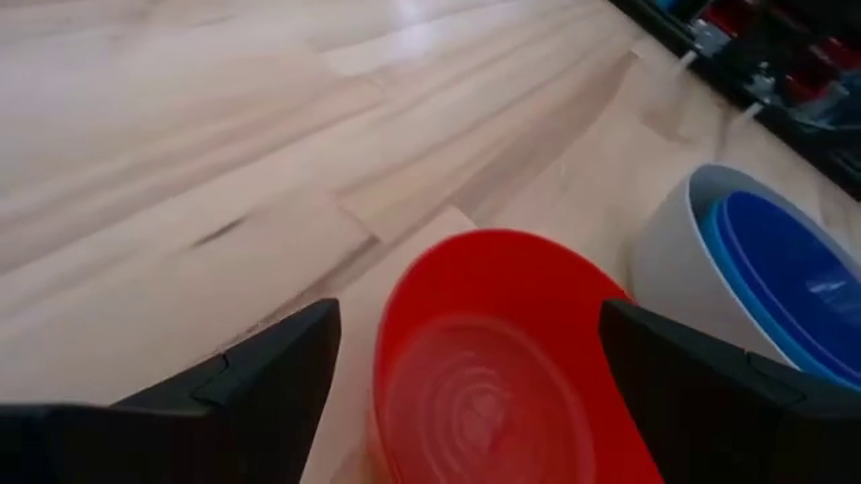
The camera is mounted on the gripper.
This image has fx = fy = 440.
[INFO] fingertip offset to the red bowl at (501, 410): Right by 1.6 cm / down by 6.6 cm / forward by 4.4 cm.
[INFO] fingertip-to-dark blue round plastic bowl at (797, 276) lateral offset: Right by 22.1 cm.
[INFO] axial distance tip to the dark blue round plastic bowl at (797, 276): 15.7 cm.
